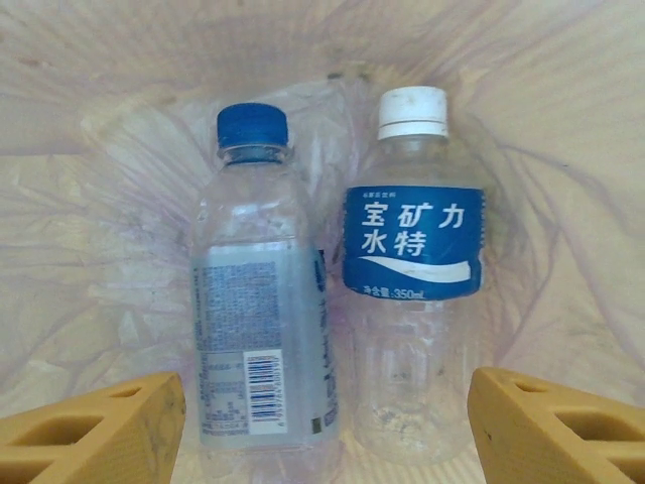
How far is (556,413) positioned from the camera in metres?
0.07

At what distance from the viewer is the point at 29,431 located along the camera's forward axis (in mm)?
67

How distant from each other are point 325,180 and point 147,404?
15.0cm

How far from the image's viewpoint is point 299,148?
0.20 m

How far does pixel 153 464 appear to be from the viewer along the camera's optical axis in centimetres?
8.0

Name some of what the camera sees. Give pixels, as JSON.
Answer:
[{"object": "blue label", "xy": [413, 252]}]

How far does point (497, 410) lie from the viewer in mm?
80

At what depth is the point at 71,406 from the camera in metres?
0.07

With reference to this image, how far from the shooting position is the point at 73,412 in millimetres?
72

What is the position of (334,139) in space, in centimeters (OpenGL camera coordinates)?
(0.8, 5.3, -20.6)

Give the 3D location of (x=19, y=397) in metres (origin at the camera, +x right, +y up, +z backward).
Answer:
(-0.160, -0.083, -0.210)

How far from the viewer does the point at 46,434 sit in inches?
2.76
